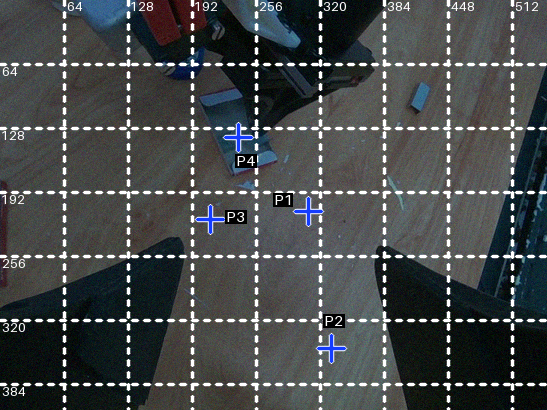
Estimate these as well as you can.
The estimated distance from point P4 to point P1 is 8.4 cm.
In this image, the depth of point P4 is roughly 27.4 cm.
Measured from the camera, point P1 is 27.7 cm away.
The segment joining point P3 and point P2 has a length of 13.5 cm.
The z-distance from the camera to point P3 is 25.3 cm.
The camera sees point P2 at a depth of 25.3 cm.
